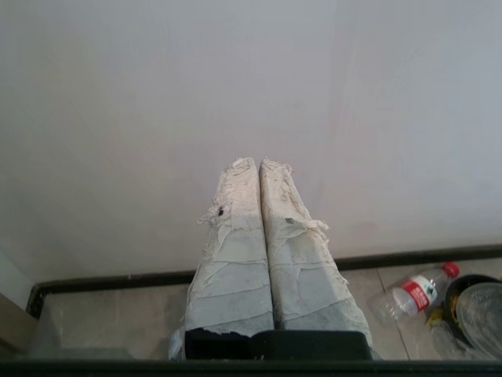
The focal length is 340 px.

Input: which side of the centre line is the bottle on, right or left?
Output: right
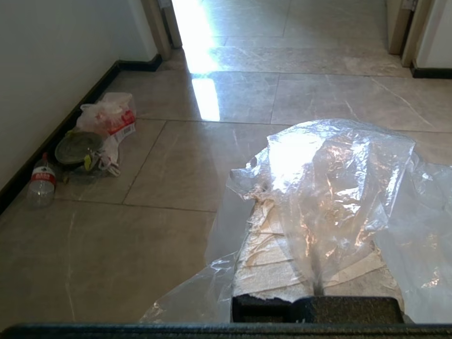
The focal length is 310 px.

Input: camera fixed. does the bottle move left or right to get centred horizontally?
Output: right
